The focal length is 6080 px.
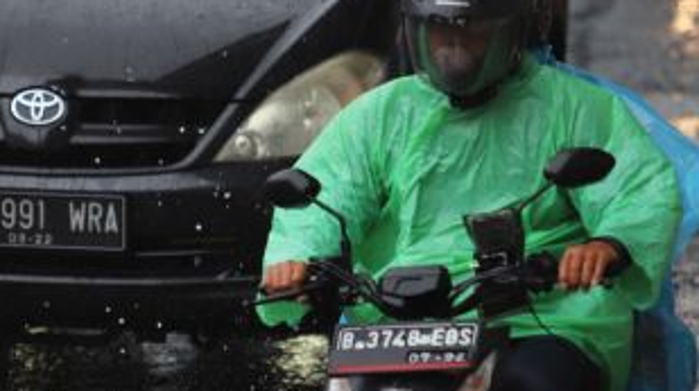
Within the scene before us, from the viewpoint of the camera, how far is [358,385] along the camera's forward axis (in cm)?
946

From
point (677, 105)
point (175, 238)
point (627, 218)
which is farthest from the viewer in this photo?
point (677, 105)

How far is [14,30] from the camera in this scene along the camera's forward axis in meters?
14.9

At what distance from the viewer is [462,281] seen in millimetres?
10189

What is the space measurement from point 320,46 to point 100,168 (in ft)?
2.32

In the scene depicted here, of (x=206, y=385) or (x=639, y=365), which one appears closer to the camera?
(x=639, y=365)

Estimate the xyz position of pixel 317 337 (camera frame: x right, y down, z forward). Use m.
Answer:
(-0.09, 0.39, 16.46)

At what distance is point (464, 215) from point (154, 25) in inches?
168

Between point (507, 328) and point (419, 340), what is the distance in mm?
416

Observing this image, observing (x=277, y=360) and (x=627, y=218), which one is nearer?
(x=627, y=218)

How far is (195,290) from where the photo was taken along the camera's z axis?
1440 centimetres

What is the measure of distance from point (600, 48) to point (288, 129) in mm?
10385

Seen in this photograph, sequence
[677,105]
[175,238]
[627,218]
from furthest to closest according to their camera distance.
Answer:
[677,105] > [175,238] > [627,218]

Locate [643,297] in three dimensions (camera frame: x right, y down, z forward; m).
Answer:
(0.51, 0.18, 10.57)

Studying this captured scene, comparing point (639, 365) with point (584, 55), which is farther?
point (584, 55)

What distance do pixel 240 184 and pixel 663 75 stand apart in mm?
9659

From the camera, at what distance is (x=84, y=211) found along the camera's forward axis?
567 inches

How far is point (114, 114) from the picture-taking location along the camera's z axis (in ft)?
47.9

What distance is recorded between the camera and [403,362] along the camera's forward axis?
9.39m

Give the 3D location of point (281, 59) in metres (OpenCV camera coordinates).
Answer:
(-0.16, -0.33, 14.72)

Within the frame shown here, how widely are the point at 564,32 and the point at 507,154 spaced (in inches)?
331

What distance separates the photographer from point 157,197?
14.4 meters

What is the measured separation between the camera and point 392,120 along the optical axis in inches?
436
